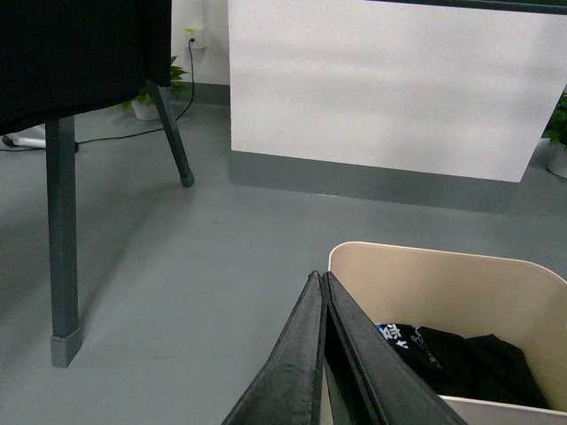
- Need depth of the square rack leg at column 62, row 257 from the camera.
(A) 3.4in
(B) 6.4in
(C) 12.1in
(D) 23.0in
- D
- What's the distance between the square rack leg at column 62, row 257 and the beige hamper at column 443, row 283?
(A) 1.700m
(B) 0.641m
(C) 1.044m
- B
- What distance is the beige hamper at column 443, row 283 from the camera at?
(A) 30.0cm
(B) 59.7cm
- B
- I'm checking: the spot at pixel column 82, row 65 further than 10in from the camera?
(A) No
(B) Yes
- B
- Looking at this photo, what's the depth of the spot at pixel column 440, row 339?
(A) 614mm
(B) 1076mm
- A
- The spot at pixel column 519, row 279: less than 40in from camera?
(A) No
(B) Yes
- B
